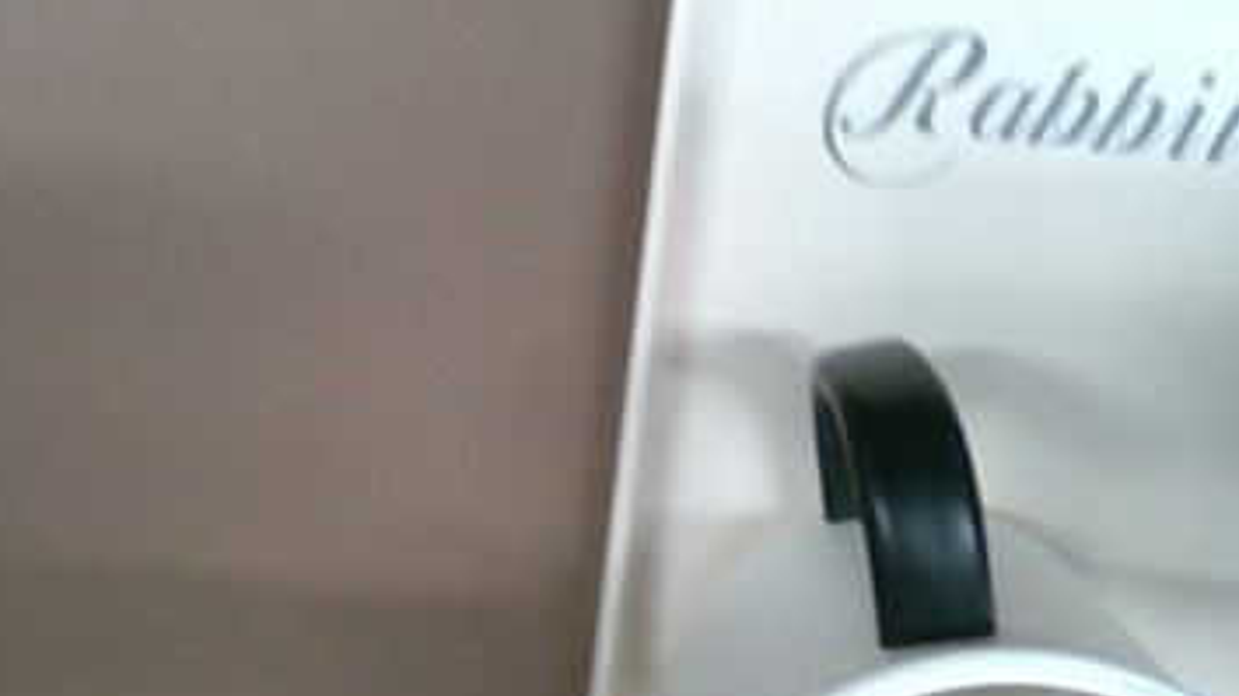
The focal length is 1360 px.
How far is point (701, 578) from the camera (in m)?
0.260
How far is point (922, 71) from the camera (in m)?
0.236
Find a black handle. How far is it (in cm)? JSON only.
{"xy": [894, 445], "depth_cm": 18.4}
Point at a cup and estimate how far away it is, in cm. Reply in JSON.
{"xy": [901, 683], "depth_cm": 17.3}
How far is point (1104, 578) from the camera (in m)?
0.256
